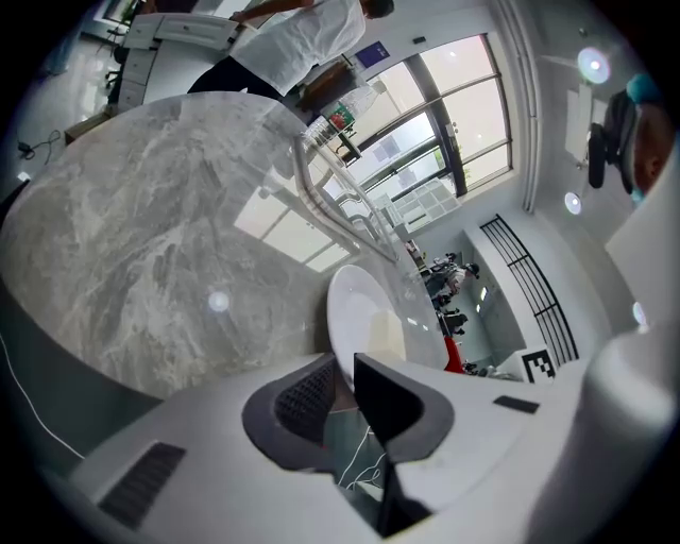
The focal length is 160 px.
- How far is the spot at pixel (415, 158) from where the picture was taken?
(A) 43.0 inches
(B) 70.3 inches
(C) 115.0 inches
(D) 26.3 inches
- (C)
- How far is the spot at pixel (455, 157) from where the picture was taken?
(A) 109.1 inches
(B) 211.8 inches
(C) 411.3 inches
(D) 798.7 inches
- (A)
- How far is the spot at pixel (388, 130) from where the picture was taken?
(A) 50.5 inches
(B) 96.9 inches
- (B)
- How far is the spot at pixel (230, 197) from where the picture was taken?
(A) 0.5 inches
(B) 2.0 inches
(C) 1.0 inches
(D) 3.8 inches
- (D)
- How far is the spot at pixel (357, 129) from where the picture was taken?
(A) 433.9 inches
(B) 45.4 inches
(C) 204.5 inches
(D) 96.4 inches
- (D)
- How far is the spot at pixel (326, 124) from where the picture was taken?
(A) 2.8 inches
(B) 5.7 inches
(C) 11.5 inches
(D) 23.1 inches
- (C)
